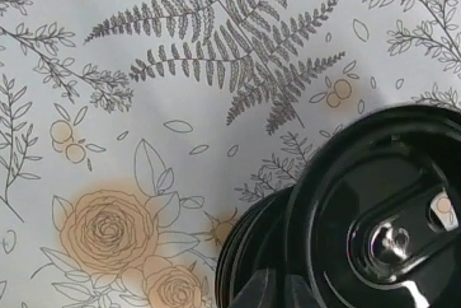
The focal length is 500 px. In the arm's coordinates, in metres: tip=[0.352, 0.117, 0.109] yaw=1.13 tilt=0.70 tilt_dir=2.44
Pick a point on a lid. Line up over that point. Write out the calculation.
Lid: pixel (413, 214)
Where the gripper would land: (241, 225)
Offset right in the picture: about 0.049 m
Offset up in the picture: about 0.018 m
Picture right, in the arm's axes = (cos(yaw), sin(yaw)) = (cos(1.13), sin(1.13)) = (0.427, 0.904)
Picture up, in the arm's axes = (-sin(yaw), cos(yaw)) = (-0.904, 0.427)
Move = offset right * picture right + offset up * picture up = 0.049 * (0.427, 0.904) + 0.018 * (-0.904, 0.427) = (0.005, 0.052) m
New position = tip + move = (0.352, 0.117) + (0.005, 0.052) = (0.357, 0.169) m
Distance to move = sqrt(0.005^2 + 0.052^2) = 0.052 m
Already lined up (within 0.02 m)? 0.052 >= 0.02, so no
